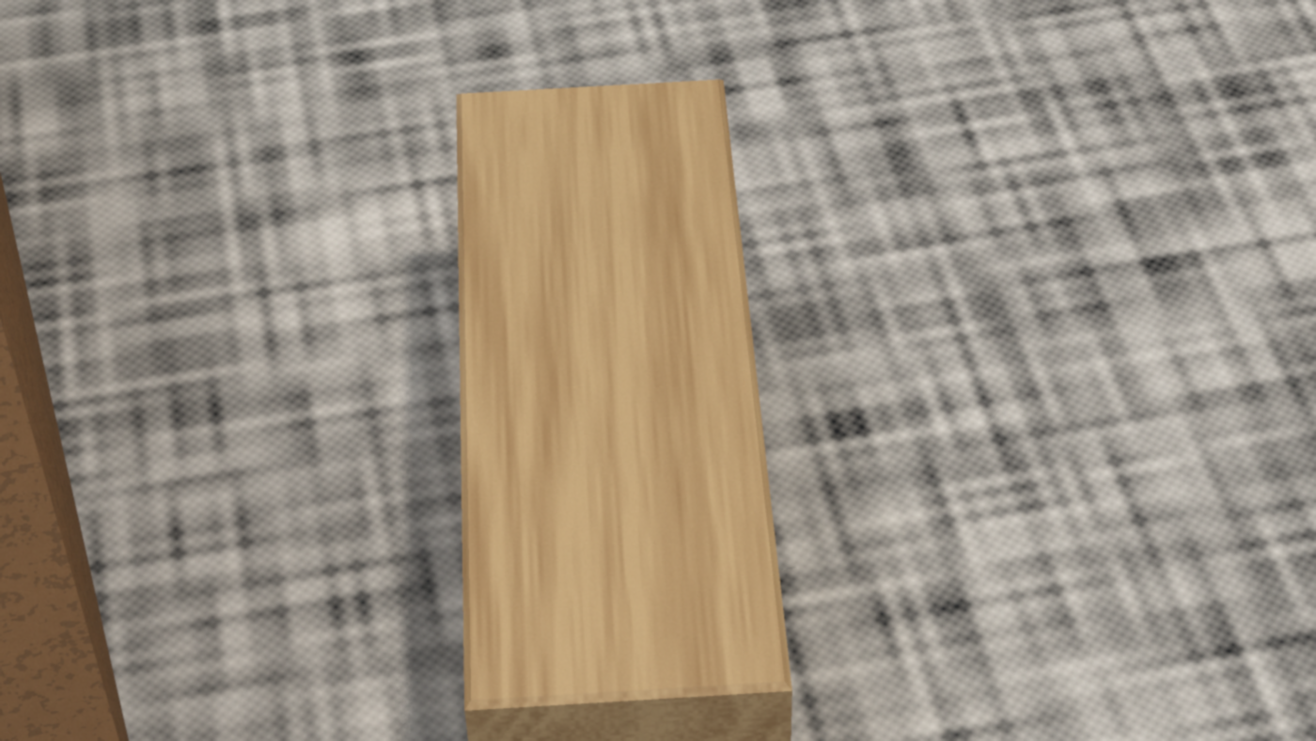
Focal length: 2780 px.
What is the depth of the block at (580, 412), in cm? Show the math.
Actual size ~ 5.7 cm
Edge pixels: (461, 414), (760, 410)
Size in pixels = sqrt((760 - 461)**2 + (414 - 410)**2) = 299 px
Depth = focal length * actual size / size in pixels = 2780 * 5.7 / 299 = 53.0 cm
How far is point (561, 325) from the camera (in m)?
0.541
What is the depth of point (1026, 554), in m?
0.601
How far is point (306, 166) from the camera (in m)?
0.689
